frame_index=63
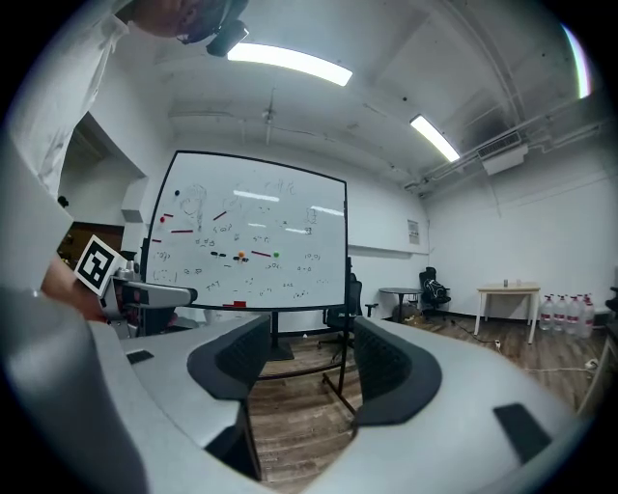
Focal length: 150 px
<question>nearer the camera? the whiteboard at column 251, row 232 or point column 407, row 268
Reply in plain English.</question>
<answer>The whiteboard at column 251, row 232, by the look of it.</answer>
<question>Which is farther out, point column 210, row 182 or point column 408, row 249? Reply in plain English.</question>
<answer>Farther: point column 408, row 249</answer>
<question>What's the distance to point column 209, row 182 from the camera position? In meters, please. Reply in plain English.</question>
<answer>The camera is 0.70 m from point column 209, row 182.</answer>
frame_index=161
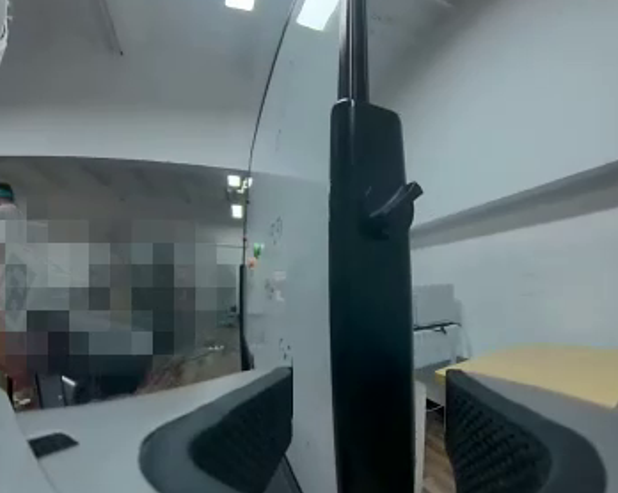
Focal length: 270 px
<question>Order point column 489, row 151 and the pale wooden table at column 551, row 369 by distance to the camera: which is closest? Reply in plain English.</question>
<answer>The pale wooden table at column 551, row 369, it seems.</answer>
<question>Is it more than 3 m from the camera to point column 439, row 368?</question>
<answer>Nope</answer>
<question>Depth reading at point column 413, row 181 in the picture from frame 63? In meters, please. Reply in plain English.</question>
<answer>2.76 m.</answer>
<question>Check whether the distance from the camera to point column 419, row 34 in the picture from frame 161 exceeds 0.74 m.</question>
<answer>Yep</answer>
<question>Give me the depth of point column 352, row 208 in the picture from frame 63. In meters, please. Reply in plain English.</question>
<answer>Somewhere near 2.50 m.</answer>
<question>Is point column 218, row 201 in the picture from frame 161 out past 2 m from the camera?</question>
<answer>Yep</answer>
